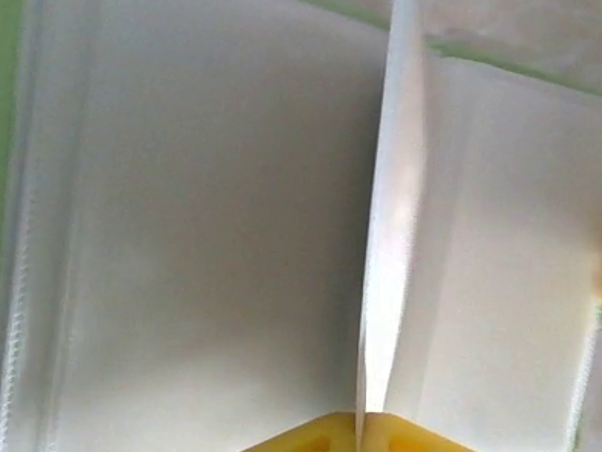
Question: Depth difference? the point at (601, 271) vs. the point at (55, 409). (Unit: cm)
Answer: Depth-wise, the point at (601, 271) exceeds the point at (55, 409) by 5.1 centimeters.

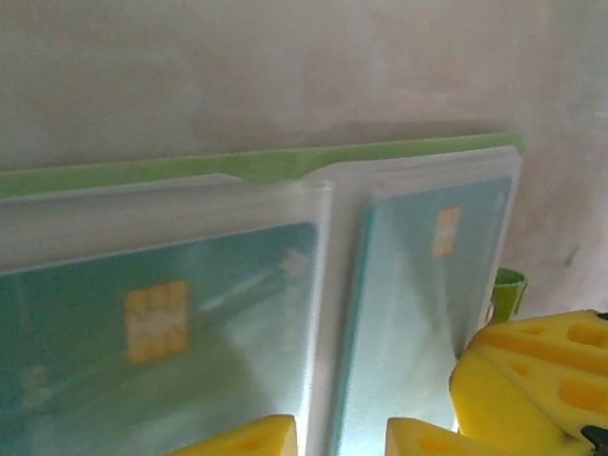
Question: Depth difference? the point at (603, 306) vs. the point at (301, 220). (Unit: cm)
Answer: Depth-wise, the point at (603, 306) exceeds the point at (301, 220) by 15.3 centimeters.

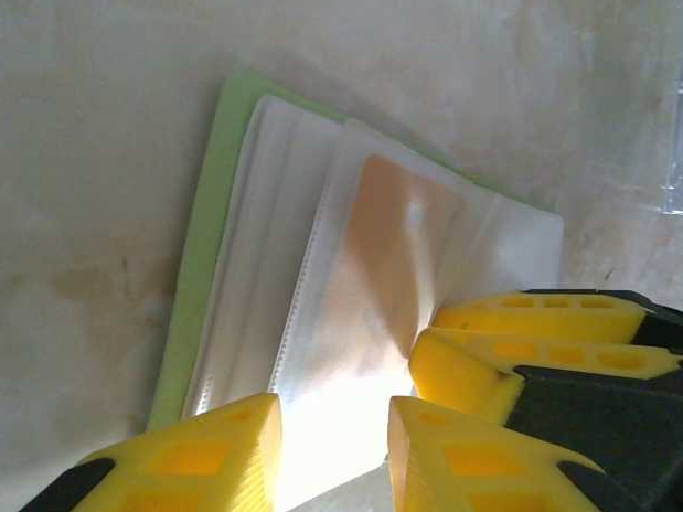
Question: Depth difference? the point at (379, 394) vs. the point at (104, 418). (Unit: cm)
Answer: Depth-wise, the point at (379, 394) exceeds the point at (104, 418) by 4.5 centimeters.

